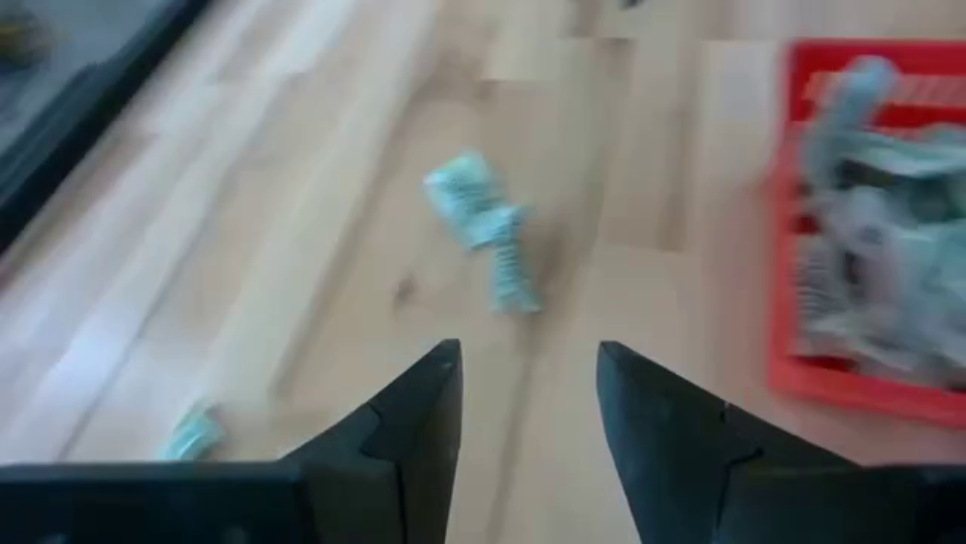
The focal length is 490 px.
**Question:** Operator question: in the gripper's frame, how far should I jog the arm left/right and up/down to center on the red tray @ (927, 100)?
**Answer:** Right: 7.0 inches and up: 2.2 inches.

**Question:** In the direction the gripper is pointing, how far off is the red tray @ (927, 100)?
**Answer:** Roughly 4.9 inches.

